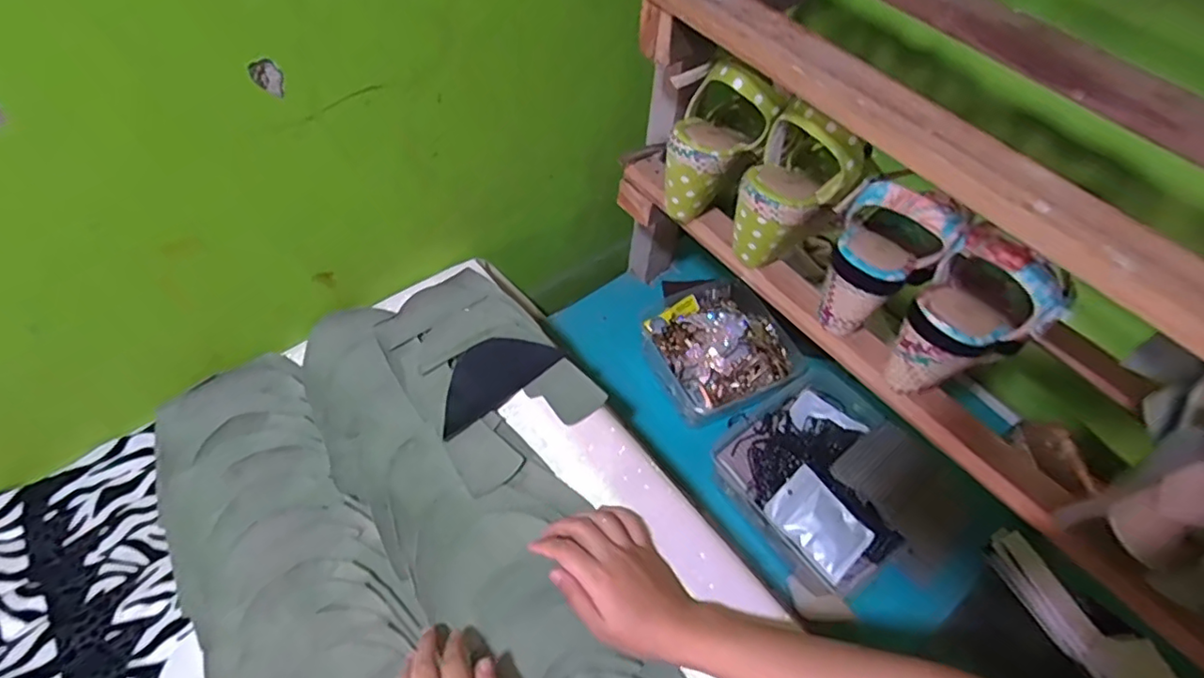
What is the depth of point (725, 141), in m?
0.505
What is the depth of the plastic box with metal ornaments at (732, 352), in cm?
74.7
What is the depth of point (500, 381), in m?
0.582
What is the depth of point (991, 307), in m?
0.401
